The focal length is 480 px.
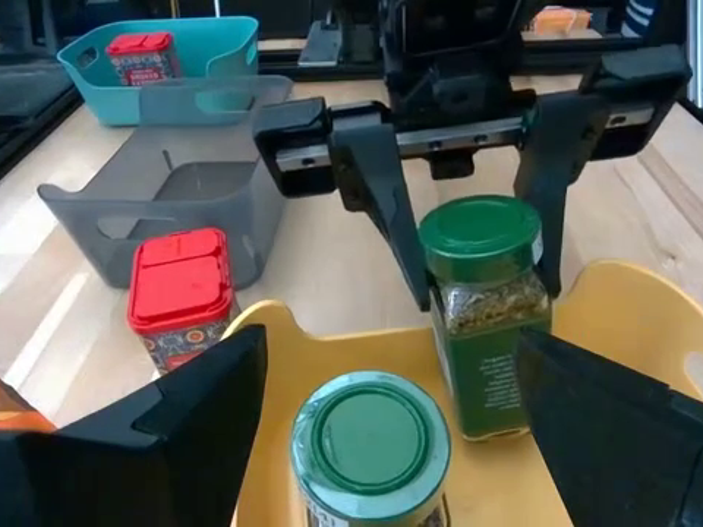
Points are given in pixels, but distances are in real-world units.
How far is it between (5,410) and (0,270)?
262mm

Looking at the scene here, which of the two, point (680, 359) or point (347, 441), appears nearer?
point (347, 441)

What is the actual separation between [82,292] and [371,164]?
0.267 meters

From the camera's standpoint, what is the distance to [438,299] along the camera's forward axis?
0.190 metres

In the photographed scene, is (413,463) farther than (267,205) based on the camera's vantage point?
No

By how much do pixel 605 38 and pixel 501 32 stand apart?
614 mm

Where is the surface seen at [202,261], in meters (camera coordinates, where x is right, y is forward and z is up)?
(-0.076, 0.239, 0.001)

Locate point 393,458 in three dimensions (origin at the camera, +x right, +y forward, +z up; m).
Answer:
(0.012, 0.133, -0.055)

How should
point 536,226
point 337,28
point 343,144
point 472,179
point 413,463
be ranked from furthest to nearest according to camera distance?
point 337,28 → point 472,179 → point 343,144 → point 536,226 → point 413,463

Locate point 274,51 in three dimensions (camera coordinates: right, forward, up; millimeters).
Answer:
(-111, 682, 304)

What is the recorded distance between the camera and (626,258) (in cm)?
35.7

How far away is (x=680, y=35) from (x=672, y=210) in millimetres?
332

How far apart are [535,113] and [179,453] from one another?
19.0 cm

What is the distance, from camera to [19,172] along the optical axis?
490mm

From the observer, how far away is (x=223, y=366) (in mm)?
81

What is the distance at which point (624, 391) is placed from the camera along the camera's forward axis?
0.074 metres

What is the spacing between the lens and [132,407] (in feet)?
0.215

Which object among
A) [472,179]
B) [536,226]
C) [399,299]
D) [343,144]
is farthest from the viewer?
[472,179]

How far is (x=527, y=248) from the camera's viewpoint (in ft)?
0.563

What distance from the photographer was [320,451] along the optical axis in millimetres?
136

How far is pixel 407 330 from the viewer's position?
0.801 ft

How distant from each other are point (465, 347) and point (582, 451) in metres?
0.104

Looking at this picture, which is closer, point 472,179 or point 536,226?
point 536,226
